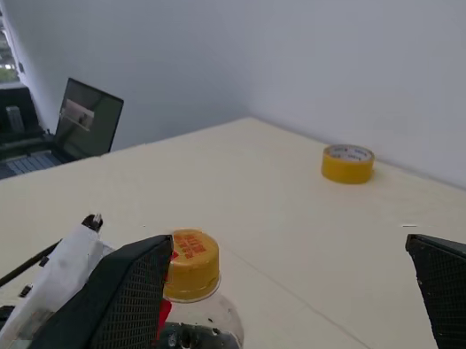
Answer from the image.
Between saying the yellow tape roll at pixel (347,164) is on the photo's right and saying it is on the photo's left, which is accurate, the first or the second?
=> the first
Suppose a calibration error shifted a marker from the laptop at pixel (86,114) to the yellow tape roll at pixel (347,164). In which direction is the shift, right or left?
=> right
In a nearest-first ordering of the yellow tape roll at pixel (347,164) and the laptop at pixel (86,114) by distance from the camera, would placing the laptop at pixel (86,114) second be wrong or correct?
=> correct
